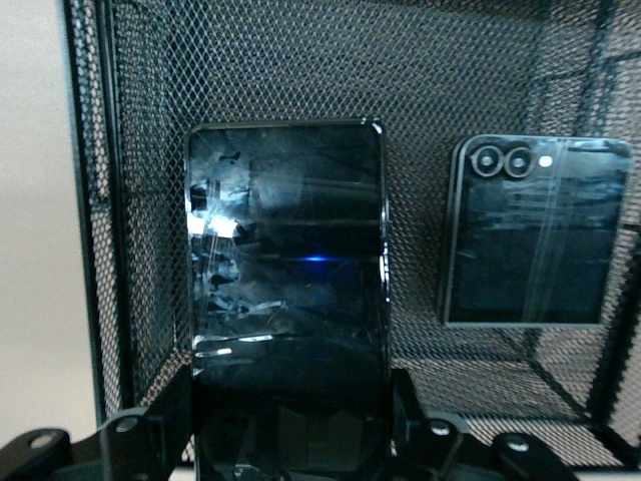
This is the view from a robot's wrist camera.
### If I crop a thin strip at a time from the right side, which of the long slim black phone at (x=287, y=261) or the small square black flip phone at (x=536, y=235) stays in the picture longer?
the long slim black phone

### To set a sponge in the opposite half of the image from the small square black flip phone at (x=536, y=235), should the robot put it in the left or right half?
left

